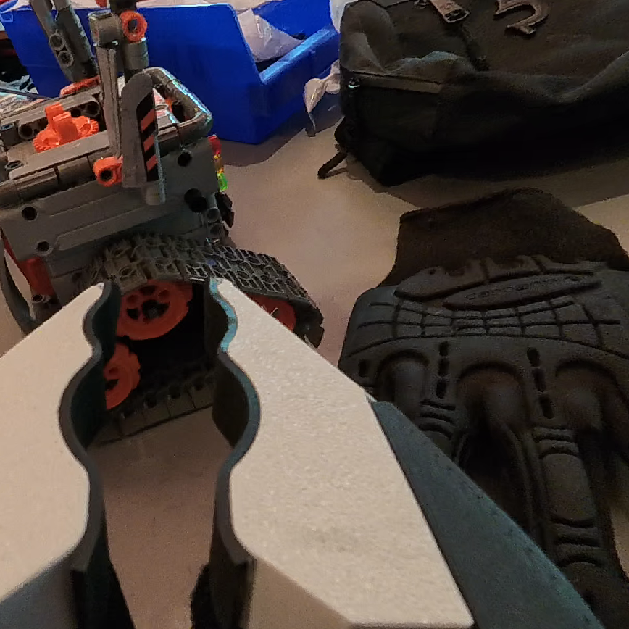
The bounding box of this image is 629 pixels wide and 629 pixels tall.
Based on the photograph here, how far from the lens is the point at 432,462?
0.292 ft

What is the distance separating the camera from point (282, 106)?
0.453 m

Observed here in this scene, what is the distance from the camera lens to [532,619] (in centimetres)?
7.0

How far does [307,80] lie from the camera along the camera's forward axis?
463 mm

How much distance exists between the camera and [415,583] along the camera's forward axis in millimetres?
71

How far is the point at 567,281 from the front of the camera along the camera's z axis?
0.886 ft

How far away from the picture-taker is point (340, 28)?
41.7 cm

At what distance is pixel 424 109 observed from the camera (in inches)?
13.90
